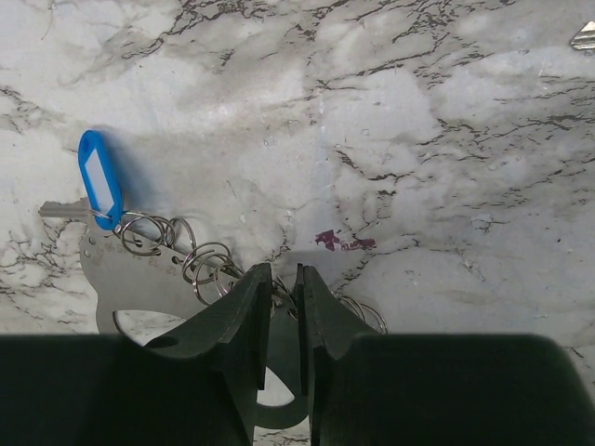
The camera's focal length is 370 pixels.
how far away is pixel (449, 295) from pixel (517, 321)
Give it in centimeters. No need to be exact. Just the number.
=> 3
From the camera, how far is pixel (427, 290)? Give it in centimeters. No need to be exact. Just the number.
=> 15
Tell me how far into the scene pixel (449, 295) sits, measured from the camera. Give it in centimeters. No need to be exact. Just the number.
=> 15
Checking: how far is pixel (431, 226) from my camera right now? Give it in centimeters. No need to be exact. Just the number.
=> 15
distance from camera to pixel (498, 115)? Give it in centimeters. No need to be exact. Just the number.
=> 13
